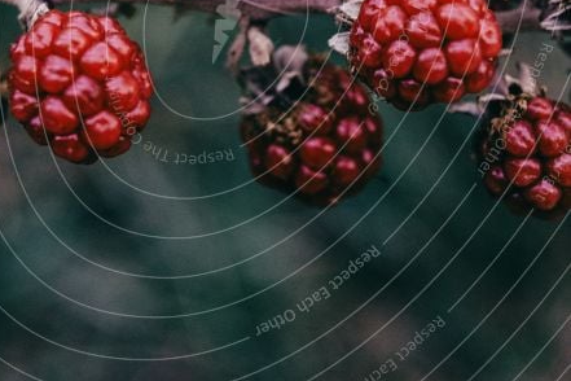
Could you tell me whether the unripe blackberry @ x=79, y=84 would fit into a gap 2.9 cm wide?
yes
